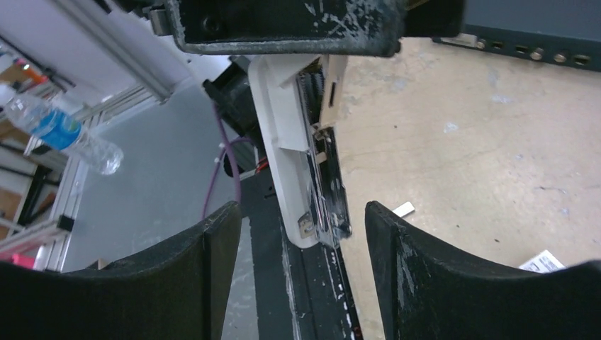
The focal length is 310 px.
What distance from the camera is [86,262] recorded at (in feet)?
1.78

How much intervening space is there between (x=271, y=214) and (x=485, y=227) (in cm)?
26.0

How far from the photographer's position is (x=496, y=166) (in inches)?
13.69

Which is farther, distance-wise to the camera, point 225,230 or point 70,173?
point 70,173

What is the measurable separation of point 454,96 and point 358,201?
0.19 metres

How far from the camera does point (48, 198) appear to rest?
237.8cm

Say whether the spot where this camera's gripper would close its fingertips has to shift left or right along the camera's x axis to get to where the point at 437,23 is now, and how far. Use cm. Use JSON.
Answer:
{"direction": "right", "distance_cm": 4.3}

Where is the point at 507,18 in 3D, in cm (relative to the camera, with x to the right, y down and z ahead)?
(25.5, -19.9, 38.6)

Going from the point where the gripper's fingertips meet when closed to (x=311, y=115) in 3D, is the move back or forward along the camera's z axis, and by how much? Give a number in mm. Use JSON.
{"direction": "back", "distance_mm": 19}

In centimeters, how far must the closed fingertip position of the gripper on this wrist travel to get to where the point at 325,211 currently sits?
1.2

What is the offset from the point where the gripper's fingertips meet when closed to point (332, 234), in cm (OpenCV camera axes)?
(1.5, 1.5, 0.8)

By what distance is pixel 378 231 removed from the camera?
0.413ft

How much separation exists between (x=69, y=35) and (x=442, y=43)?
82.5 cm

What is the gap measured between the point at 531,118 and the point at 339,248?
273 millimetres

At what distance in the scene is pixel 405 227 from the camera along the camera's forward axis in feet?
0.35

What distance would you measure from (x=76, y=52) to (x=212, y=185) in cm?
60.0

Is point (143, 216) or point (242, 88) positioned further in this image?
point (143, 216)

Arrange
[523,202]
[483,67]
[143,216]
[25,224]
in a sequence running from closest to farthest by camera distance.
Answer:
[523,202], [483,67], [143,216], [25,224]

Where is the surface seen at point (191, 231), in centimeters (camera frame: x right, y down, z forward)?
(-3.9, 1.9, 10.5)

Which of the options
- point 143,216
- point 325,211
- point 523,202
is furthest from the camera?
point 143,216

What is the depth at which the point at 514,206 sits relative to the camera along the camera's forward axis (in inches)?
12.67

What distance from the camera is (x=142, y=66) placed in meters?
0.65

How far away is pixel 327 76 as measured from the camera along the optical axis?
0.12 meters

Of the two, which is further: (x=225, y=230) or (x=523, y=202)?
(x=523, y=202)

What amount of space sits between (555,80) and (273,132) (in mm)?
401

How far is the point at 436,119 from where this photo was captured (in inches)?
16.03

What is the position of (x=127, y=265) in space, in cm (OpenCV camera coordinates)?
(-4.3, 2.2, 7.2)
